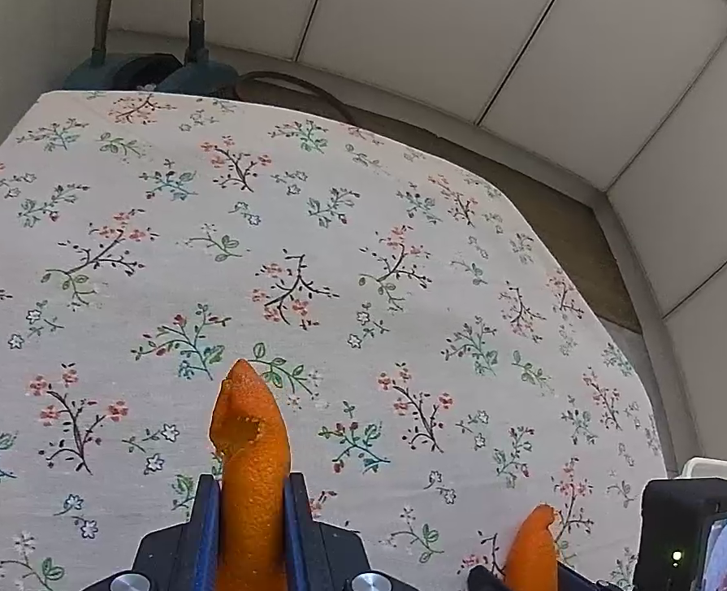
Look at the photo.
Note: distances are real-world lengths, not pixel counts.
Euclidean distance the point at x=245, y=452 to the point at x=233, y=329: 187 mm
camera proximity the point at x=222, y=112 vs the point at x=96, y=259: the point at x=96, y=259
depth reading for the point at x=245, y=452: 107 mm
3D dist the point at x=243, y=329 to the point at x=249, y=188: 119 mm
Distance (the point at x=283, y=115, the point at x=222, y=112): 53 mm
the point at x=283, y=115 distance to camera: 420 mm
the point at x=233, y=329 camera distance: 286 mm
